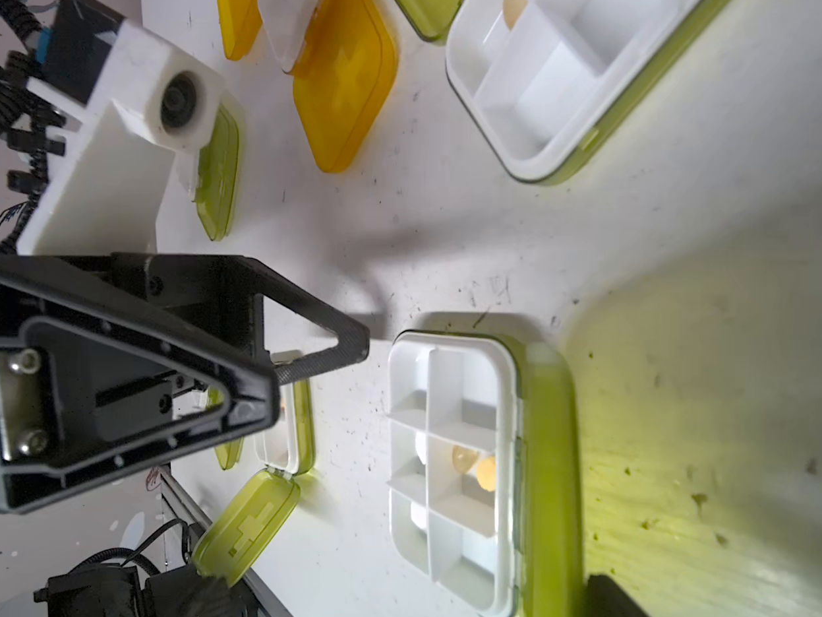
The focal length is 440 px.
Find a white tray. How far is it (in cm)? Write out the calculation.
Pixel: (454, 376)
Edges: (454, 336), (454, 593)
Span in the image = 593 - 336 = 257 px
True span: about 9.2 cm
Depth = focal length * true span / span in the image = 440 * 9.2 / 257 = 15.8 cm
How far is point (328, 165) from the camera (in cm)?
23.6
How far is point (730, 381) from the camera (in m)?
0.110
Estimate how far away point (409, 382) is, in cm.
18.9
